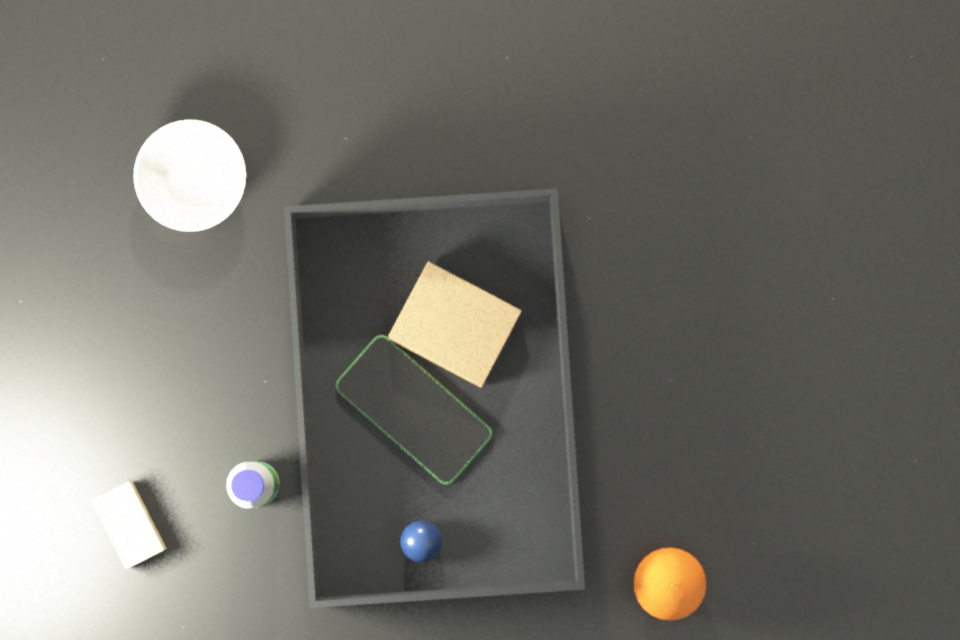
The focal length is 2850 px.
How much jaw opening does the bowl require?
0.3 feet
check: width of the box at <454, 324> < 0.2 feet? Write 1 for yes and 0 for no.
0
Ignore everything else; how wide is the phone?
0.2 feet
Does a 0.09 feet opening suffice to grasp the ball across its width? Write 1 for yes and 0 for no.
0
